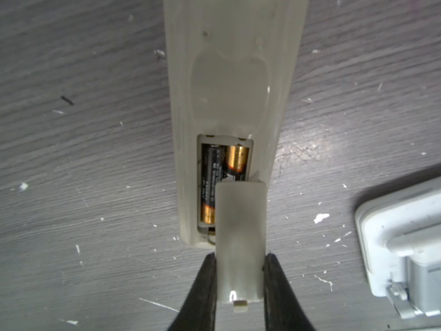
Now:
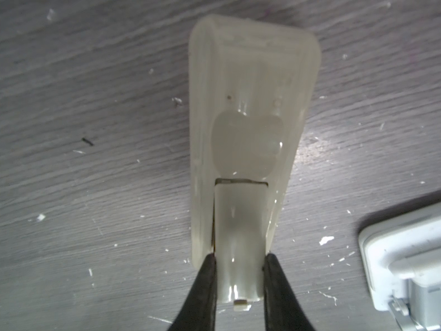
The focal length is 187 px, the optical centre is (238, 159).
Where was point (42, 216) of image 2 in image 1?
[25, 185]
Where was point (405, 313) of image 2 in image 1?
[404, 297]
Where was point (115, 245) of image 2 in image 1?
[102, 218]
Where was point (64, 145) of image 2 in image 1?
[42, 104]
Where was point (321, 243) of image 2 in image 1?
[315, 221]
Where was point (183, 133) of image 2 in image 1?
[167, 92]
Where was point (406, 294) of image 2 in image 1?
[405, 277]
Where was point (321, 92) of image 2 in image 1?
[314, 45]
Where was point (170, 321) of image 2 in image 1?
[161, 304]
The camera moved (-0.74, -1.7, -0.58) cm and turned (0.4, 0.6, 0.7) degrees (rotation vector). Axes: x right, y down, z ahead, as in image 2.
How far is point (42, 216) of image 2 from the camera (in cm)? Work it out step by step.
Same point in image 1: (25, 185)
Lens distortion: small
Without the rotation = (25, 185) rotated by (-0.4, -0.6, -0.7) degrees = (21, 189)
Disparity in y = 189 - 216 = -27 px
Pixels from centre = 189 - 159 = 30 px
Depth = (focal length * move down - pixels from centre * move ahead) / disparity = (187 * (-1.7) - 30 * (-0.58)) / (-27) = (-317.9 - (-17.4)) / (-27) = -300.5 / (-27) = 11.1 cm
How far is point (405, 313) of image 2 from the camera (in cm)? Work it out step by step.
Same point in image 1: (404, 297)
Lens distortion: small, but non-square pixels can throw off triangulation
Depth by eye ≈ 15.2 cm
